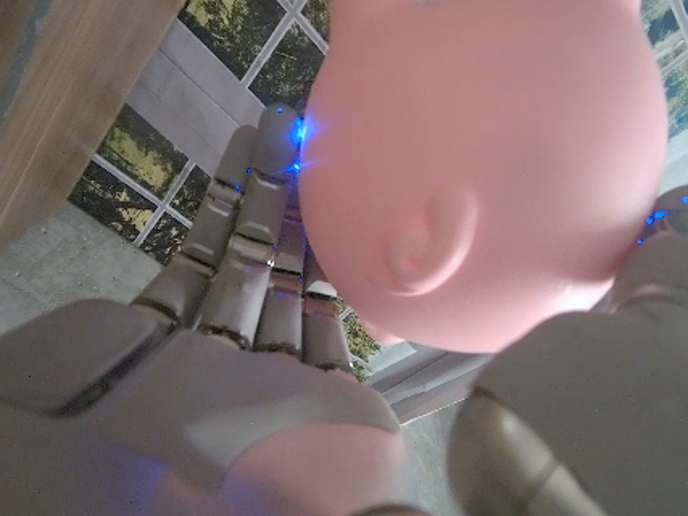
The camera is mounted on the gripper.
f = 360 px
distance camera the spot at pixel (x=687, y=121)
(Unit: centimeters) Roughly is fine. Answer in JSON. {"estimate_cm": 51}
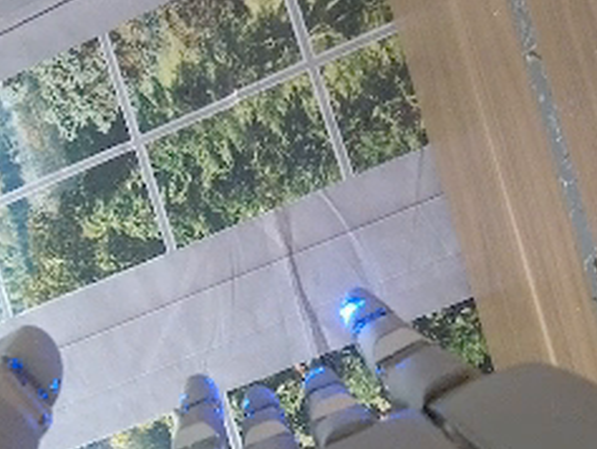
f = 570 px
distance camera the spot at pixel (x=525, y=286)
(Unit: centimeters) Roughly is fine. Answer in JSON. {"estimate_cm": 43}
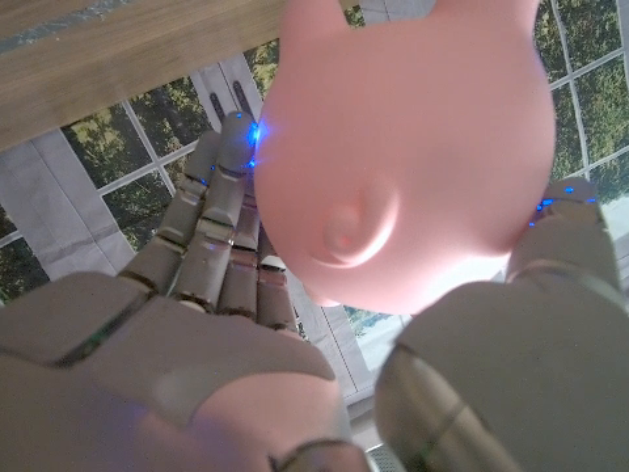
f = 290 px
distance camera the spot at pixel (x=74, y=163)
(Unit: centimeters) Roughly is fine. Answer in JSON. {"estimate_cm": 46}
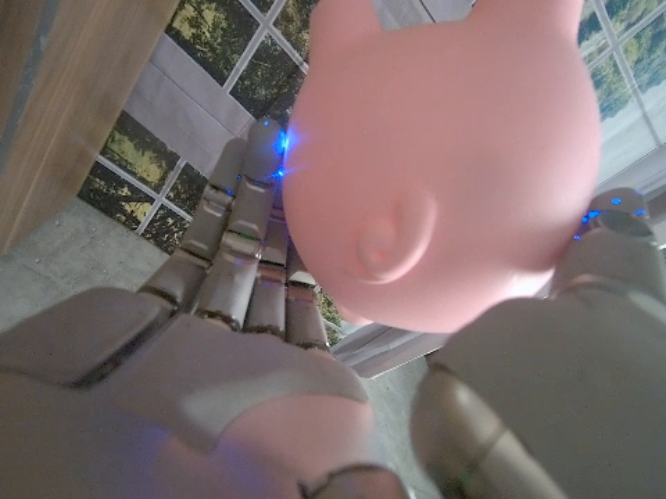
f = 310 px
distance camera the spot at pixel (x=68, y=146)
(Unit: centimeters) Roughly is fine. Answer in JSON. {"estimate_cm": 41}
